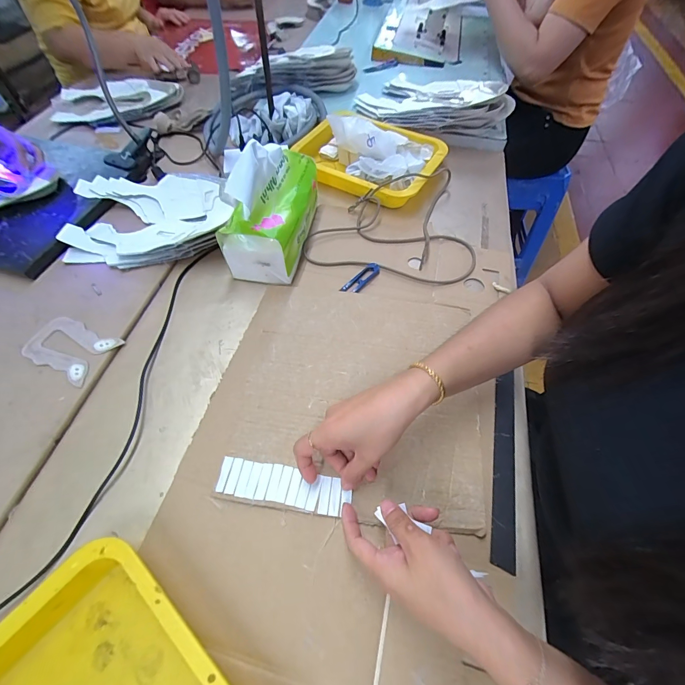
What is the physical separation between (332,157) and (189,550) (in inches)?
26.46

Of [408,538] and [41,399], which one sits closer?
[408,538]

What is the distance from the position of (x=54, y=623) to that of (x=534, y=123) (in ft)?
4.217

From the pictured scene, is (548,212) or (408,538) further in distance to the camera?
(548,212)

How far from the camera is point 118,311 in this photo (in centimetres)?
47.7

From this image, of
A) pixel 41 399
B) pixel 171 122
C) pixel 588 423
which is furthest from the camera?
pixel 171 122

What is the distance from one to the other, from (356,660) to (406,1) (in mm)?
1632

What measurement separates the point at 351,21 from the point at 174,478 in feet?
4.233

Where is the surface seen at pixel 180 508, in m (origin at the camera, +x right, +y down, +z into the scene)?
(-0.167, 0.171, 0.349)

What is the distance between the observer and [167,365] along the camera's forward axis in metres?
0.436

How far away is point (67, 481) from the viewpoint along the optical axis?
36.4cm

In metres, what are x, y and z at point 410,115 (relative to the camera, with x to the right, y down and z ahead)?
(0.135, -0.448, 0.668)

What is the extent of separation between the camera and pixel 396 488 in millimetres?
355

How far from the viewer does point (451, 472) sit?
1.187 ft

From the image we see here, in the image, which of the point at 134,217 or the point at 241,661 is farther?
the point at 134,217

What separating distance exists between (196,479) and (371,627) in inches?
8.70

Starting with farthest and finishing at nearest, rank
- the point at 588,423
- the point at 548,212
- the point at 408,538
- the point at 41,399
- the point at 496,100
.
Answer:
the point at 548,212
the point at 496,100
the point at 41,399
the point at 408,538
the point at 588,423

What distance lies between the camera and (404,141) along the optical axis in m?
0.634

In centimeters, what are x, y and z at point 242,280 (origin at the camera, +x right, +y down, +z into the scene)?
(-15.1, -9.4, 51.1)

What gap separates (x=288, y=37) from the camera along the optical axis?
3.319 ft

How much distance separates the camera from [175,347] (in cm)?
44.9

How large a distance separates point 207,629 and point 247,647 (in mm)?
38

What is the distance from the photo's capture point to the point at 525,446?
382 millimetres
